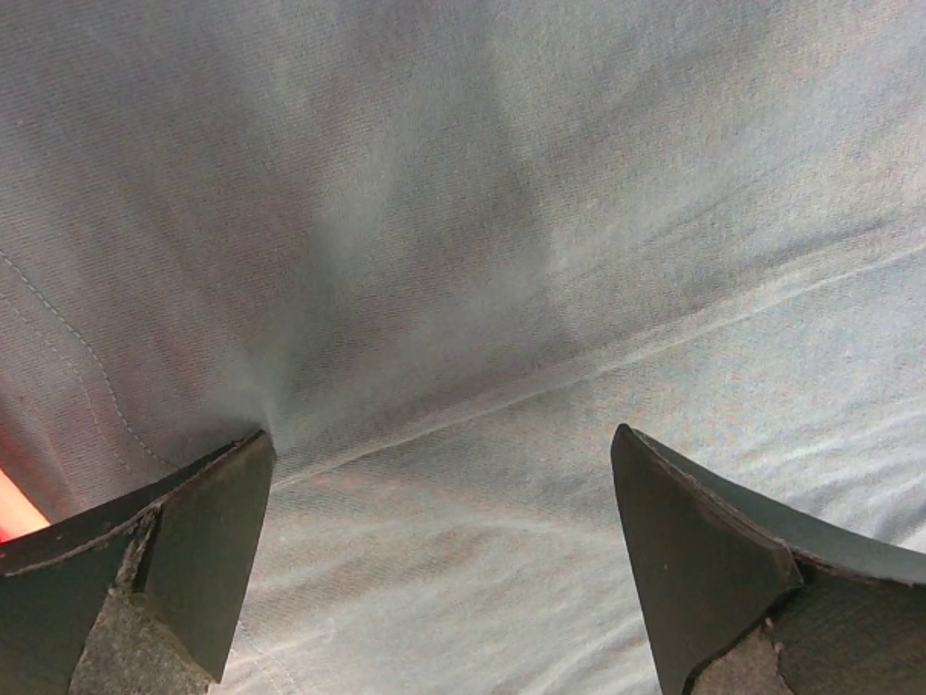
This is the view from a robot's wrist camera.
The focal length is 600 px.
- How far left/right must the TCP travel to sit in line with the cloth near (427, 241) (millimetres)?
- 2 mm to the left
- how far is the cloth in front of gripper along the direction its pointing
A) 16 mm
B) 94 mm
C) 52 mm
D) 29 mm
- D) 29 mm
